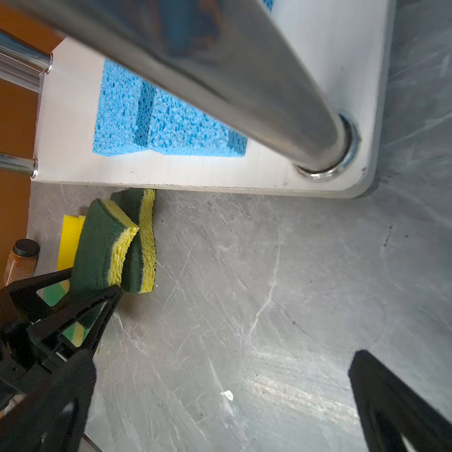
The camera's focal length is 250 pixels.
Which way, left or right, should the blue sponge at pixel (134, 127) be pushed, as seen from the camera, to bring it to the middle of the picture?
Right.
Which direction, left or right, do you sweep the blue sponge to get it closer to the gripper, as the camera sees it?
Right.
